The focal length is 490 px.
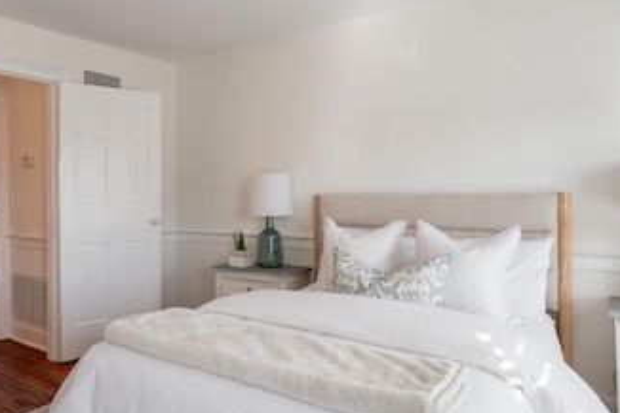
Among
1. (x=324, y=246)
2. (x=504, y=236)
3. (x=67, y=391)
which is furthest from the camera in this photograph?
(x=324, y=246)

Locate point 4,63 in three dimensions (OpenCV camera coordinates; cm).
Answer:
(-214, -100, 303)

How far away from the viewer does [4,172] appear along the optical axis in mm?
4032

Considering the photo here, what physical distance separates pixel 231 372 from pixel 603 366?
228 cm

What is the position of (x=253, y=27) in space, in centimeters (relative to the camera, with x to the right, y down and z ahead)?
(-44, -135, 360)

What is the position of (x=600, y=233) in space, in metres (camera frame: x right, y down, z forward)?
(1.50, 0.13, 2.98)

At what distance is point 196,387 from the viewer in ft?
5.32

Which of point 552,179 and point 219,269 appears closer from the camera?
point 552,179

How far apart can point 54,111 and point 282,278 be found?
2.13 metres

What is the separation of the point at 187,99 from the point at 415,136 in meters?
2.16

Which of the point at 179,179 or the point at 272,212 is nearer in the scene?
the point at 272,212

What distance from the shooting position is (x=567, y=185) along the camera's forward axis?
3.05m

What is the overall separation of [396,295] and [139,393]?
1.31 meters

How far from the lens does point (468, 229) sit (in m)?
3.16

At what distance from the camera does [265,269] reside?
12.2 feet

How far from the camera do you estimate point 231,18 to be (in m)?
3.35

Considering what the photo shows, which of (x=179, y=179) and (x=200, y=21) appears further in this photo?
(x=179, y=179)

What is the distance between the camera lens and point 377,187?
3569 millimetres

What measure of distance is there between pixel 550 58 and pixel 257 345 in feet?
7.89

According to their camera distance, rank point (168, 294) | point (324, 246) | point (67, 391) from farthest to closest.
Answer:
point (168, 294) → point (324, 246) → point (67, 391)

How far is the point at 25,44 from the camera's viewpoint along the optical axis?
10.4ft

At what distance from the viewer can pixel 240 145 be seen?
13.6 ft

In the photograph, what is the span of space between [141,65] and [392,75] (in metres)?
2.20
